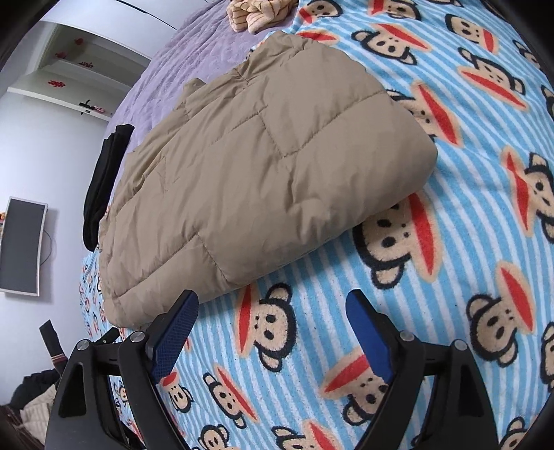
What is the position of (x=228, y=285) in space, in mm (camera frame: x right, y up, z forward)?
(-40, -45, 189)

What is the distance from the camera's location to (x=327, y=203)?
0.137m

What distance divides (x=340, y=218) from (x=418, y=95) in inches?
6.34

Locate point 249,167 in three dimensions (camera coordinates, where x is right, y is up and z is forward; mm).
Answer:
(-17, 54, 160)

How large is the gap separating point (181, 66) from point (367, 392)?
0.830 meters

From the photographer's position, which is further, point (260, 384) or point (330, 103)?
point (260, 384)

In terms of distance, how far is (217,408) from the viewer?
21.7 cm

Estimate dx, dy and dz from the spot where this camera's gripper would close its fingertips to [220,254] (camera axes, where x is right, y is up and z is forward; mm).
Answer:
(-44, 21, 45)

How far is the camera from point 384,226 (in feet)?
0.532

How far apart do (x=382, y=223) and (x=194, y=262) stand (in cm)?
17.0

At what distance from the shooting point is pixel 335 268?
18.2cm

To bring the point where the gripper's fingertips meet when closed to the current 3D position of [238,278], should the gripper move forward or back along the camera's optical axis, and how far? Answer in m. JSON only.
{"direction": "forward", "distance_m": 0.054}

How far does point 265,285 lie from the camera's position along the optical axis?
0.216 m

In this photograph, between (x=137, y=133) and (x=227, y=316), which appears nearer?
(x=227, y=316)

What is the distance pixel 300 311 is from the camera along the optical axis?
7.55 inches

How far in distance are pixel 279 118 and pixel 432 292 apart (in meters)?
0.191

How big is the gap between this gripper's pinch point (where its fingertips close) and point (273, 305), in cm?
8.5

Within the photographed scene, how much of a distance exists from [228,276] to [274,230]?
0.064m

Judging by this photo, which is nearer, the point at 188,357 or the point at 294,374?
the point at 294,374

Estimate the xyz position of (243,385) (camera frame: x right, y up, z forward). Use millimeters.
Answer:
(-32, -177, 207)

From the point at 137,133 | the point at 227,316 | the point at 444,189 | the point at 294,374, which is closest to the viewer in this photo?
the point at 444,189

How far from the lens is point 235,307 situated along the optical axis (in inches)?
9.11

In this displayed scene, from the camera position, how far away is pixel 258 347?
209 mm

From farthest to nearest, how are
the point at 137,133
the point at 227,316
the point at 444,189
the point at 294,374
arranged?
the point at 137,133 > the point at 227,316 > the point at 294,374 > the point at 444,189

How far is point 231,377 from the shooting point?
8.57 inches

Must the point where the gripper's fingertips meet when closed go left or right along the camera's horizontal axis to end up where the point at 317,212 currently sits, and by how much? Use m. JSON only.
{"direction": "right", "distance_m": 0.030}

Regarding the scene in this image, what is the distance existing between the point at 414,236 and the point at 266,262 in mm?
126
